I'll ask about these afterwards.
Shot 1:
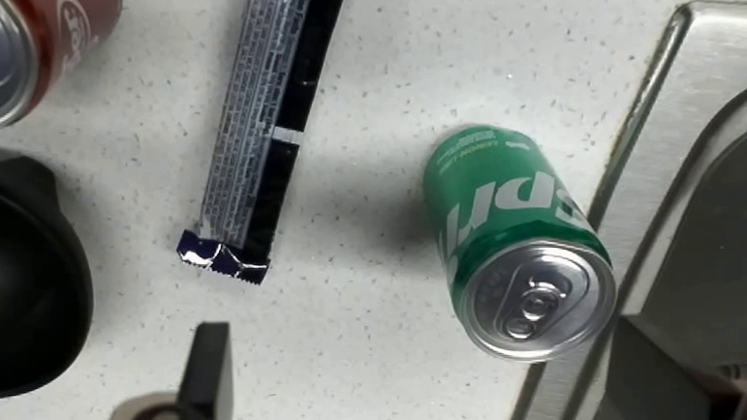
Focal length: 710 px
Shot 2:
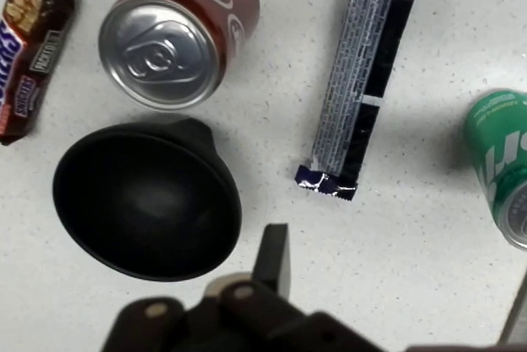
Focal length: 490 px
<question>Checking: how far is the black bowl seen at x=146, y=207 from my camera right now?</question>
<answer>0.358 m</answer>
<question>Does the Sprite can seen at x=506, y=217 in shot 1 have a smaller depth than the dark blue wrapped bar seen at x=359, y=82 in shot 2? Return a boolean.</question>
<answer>true</answer>
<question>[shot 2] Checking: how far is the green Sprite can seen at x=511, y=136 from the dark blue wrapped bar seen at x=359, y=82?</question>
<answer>0.097 m</answer>
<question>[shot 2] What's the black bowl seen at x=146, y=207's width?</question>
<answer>0.120 m</answer>
